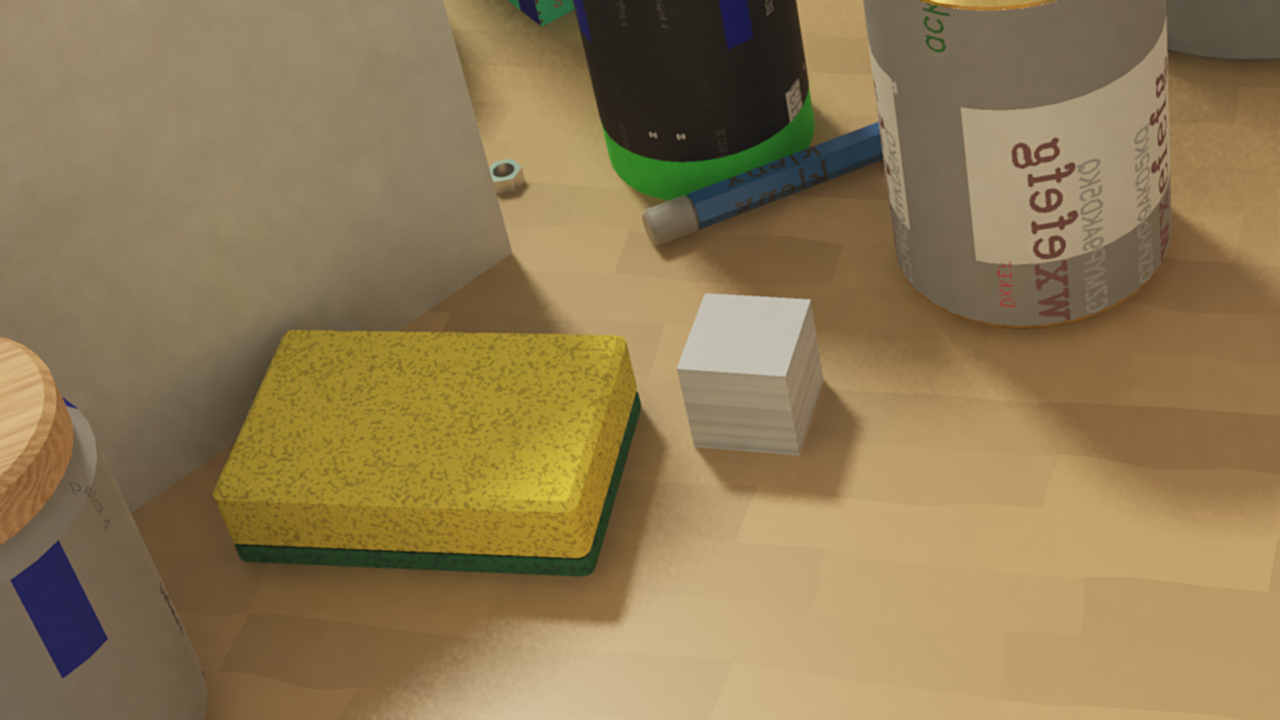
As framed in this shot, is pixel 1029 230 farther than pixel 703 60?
No

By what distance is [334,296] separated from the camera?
0.644m

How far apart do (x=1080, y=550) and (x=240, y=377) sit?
227 millimetres

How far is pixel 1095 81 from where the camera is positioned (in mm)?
566

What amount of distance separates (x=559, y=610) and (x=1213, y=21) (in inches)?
10.30

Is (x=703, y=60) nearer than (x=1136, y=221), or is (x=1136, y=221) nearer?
(x=1136, y=221)

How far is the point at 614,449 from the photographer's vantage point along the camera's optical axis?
0.600 metres

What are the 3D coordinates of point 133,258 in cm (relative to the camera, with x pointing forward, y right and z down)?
(59.3, -12.7, -2.5)

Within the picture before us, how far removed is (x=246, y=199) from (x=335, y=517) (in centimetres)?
8.7

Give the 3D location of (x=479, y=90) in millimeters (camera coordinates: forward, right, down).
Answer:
(743, -50, -85)

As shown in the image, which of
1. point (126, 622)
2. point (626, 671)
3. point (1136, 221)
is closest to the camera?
point (126, 622)

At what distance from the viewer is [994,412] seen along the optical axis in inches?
23.70

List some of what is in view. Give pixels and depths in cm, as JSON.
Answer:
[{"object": "block", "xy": [751, 373], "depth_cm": 58.7}, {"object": "sponge", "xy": [433, 452], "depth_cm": 58.8}]

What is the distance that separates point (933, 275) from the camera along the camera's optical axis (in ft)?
2.036

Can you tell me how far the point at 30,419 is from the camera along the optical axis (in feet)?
1.631

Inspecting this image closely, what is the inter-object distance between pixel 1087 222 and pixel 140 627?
0.252 m

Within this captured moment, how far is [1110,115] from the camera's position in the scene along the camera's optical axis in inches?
22.65

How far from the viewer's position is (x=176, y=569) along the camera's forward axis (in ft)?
2.006
